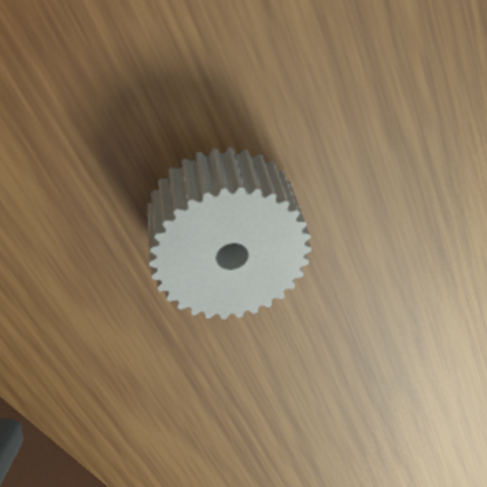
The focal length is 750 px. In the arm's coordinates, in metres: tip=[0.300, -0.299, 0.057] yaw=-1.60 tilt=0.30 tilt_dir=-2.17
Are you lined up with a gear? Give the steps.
Gear: at (221, 216)
Spot straight below the gripper: (266, 243)
Error right in the picture ≈ -0.010 m
Error up in the picture ≈ 0.009 m
Picture right, in the arm's axes = (cos(yaw), sin(yaw)) = (cos(-1.60), sin(-1.60)) = (-0.029, -1.000)
Picture up, in the arm's axes = (-sin(yaw), cos(yaw)) = (1.000, -0.029)
Move = error right × picture right + error up × picture up = -0.010 × (-0.029, -1.000) + 0.009 × (1.000, -0.029) = (0.009, 0.010) m
New position = tip + move = (0.300, -0.299) + (0.009, 0.010) = (0.309, -0.289) m
Length of the move = √(0.009² + 0.010²) = 0.013 m
Lined up (within 0.02 m)? 0.013 < 0.02, so yes
